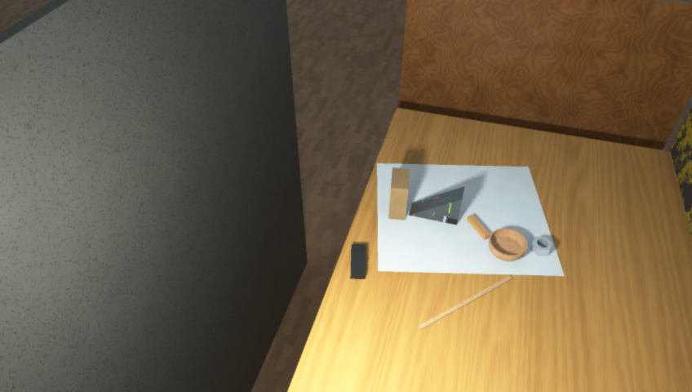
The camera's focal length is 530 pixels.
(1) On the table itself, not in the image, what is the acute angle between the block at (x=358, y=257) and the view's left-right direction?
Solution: approximately 88 deg
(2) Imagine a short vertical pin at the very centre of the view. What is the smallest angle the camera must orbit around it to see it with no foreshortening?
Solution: approximately 44 deg
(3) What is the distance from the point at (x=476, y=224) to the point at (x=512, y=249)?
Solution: approximately 0.10 m
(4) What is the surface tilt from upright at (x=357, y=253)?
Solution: approximately 90 deg
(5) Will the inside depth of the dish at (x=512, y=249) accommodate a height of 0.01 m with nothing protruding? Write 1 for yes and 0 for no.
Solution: 1
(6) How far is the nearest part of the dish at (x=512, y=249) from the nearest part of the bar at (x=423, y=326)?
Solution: approximately 0.04 m
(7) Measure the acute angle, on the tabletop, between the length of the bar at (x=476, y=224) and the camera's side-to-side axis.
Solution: approximately 65 deg
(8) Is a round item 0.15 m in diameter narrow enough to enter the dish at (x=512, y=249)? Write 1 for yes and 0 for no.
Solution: 0
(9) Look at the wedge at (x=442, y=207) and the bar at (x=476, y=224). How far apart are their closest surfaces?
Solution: approximately 0.02 m
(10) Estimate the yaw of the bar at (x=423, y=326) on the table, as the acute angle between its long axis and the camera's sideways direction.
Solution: approximately 31 deg
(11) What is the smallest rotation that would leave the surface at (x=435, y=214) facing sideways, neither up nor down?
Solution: approximately 0 deg
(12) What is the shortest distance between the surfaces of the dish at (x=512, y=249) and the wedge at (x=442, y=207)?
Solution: approximately 0.08 m
